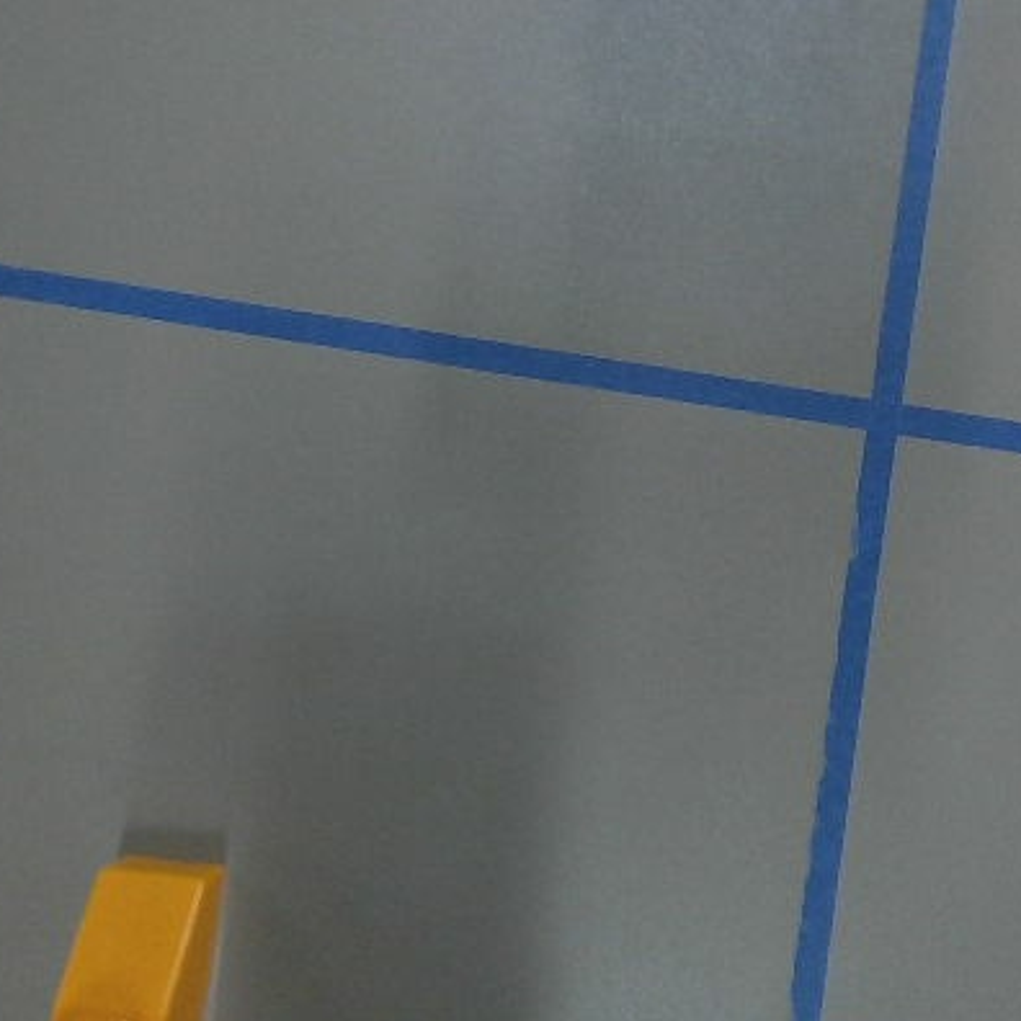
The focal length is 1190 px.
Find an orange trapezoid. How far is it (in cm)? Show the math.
Pixel: (132, 968)
Opposite edges: (69, 958), (209, 980)
Size in the image = sqrt((209 - 69)**2 + (980 - 958)**2) = 142 px
Real size ~ 4.0 cm
Distance from the camera = focal length * real size / size in the image = 1190 * 4.0 / 142 = 33.5 cm
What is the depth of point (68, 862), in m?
0.36
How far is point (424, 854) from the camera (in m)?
0.36
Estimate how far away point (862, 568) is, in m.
0.37
